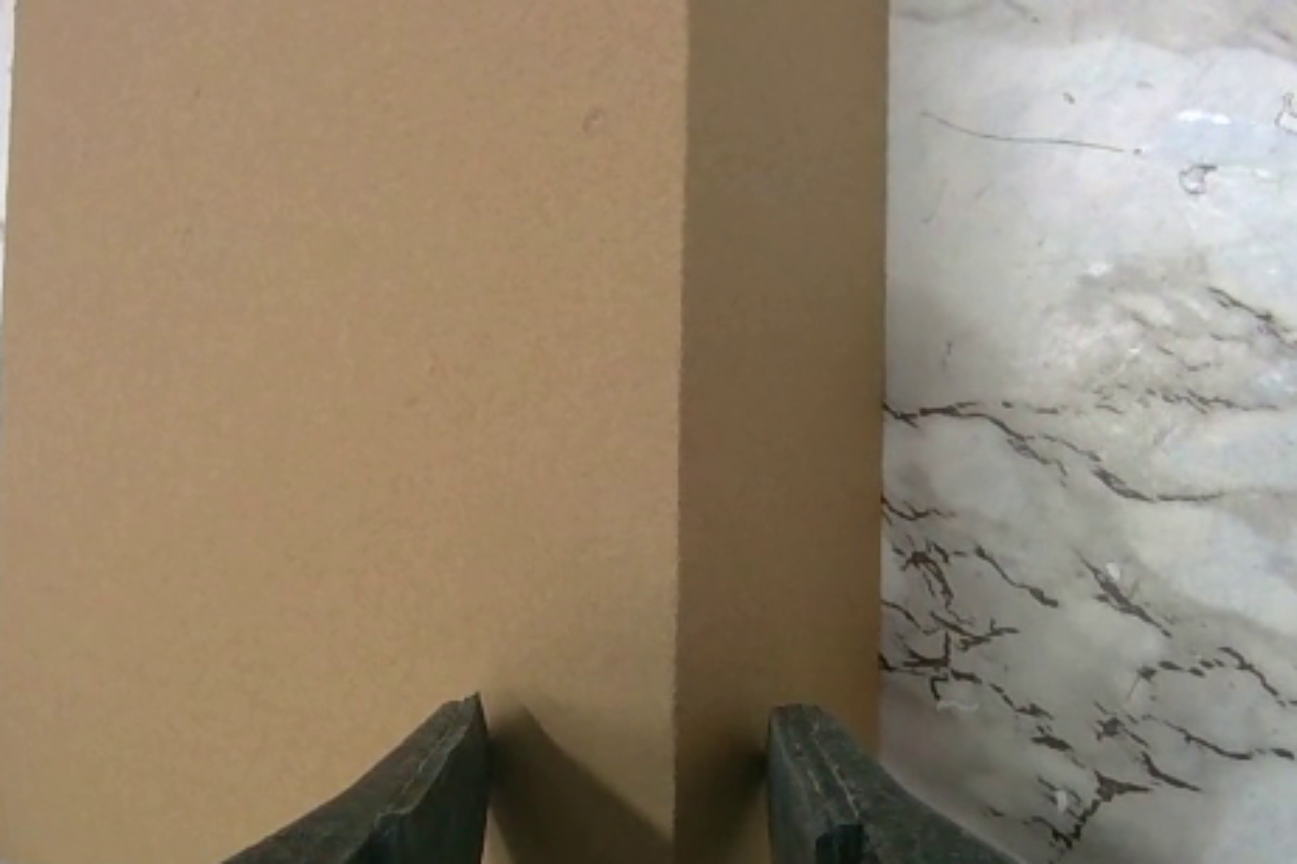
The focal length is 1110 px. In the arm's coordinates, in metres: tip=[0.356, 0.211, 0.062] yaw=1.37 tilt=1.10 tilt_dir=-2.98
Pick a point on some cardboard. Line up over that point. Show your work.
Cardboard: at (443, 313)
Where the gripper would land: (632, 720)
Gap right in the picture ≈ -0.025 m
Gap up in the picture ≈ 0.059 m
Picture right, in the arm's axes = (cos(yaw), sin(yaw)) = (cos(1.37), sin(1.37)) = (0.199, 0.980)
Picture up, in the arm's axes = (-sin(yaw), cos(yaw)) = (-0.980, 0.199)
Move = gap right × picture right + gap up × picture up = -0.025 × (0.199, 0.980) + 0.059 × (-0.980, 0.199) = (-0.063, -0.013) m
New position = tip + move = (0.356, 0.211) + (-0.063, -0.013) = (0.293, 0.198) m
Length of the move = √((-0.063)² + (-0.013)²) = 0.064 m
Lined up to begin with (within 0.02 m)? 0.064 ≥ 0.02, so no
